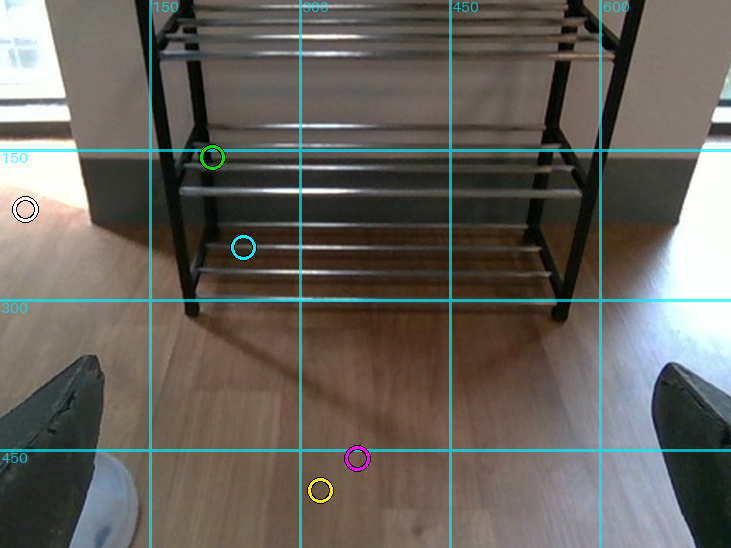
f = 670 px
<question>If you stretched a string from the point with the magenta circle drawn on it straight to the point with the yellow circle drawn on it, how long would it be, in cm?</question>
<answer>5.4</answer>
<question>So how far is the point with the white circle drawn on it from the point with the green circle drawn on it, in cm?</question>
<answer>36.9</answer>
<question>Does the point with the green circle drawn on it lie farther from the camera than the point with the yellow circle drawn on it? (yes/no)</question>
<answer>yes</answer>
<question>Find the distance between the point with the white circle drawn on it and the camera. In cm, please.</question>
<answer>110.9</answer>
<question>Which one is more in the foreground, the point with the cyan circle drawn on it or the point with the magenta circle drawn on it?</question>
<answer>point with the magenta circle drawn on it</answer>
